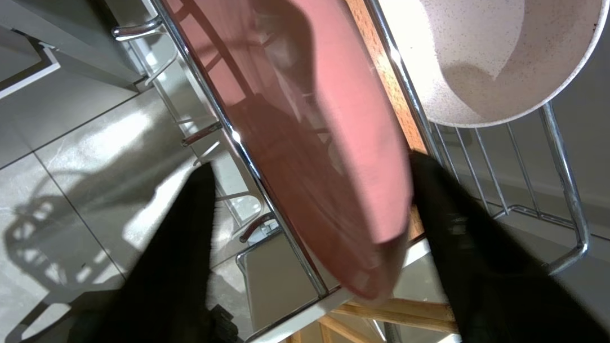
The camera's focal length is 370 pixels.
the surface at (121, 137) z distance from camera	694 millimeters.
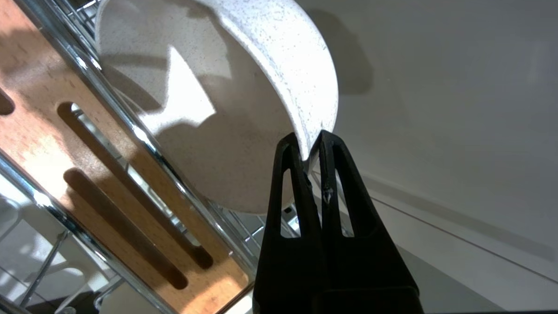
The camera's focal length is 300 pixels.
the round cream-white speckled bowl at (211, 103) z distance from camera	190 millimeters.
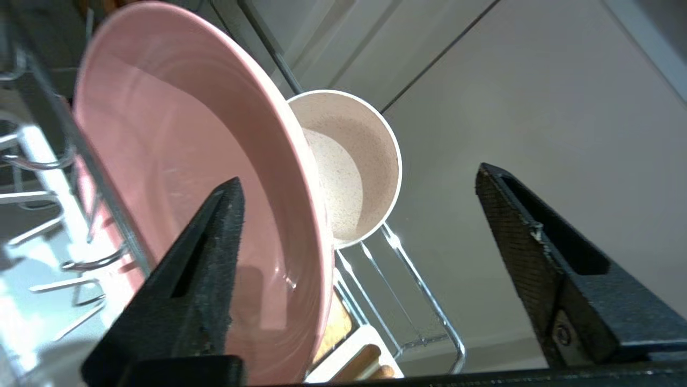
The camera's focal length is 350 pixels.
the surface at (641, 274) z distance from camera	268 millimeters.
